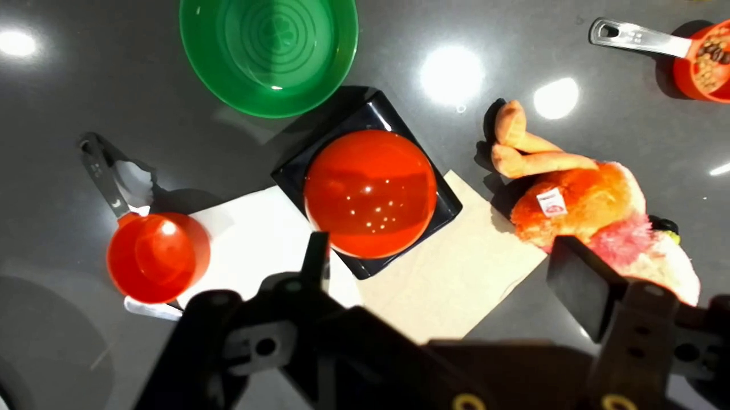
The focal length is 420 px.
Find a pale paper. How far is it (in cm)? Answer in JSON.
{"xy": [422, 291], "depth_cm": 40.8}
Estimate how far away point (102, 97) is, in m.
0.337
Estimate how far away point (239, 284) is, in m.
0.396
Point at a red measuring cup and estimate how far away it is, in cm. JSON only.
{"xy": [160, 255], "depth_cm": 36.9}
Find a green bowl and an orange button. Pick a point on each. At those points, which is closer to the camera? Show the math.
Green bowl: pixel (270, 54), depth: about 33.0 cm
Orange button: pixel (370, 194), depth: about 25.8 cm
Comparison: 25.8 < 33.0
Answer: orange button
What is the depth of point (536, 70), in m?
0.349
